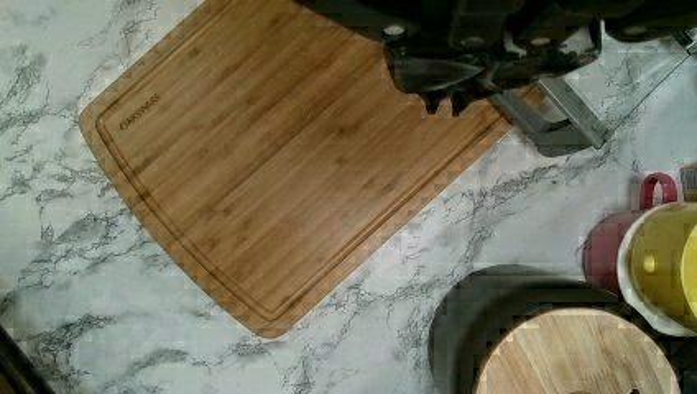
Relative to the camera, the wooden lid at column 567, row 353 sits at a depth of 0.357 m.
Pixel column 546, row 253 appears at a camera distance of 0.504 m.
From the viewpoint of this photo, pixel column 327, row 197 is 0.493 m away.
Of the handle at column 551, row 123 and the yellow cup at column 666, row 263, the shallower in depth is the yellow cup.
